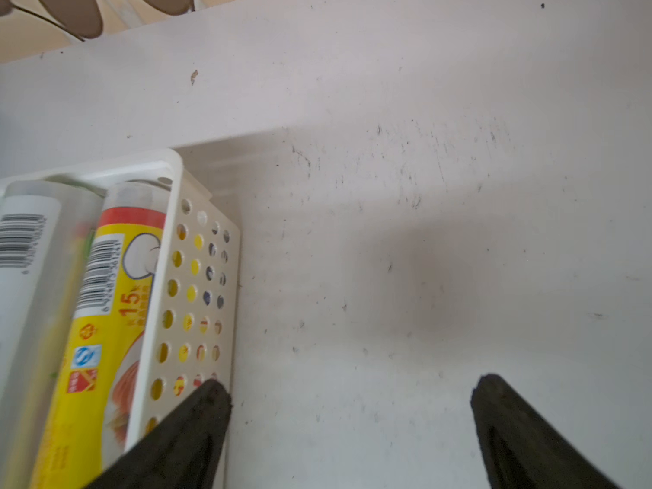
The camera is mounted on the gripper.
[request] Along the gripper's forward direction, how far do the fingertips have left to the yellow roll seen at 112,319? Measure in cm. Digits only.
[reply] 5.2
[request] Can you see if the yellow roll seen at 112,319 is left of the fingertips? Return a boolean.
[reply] true
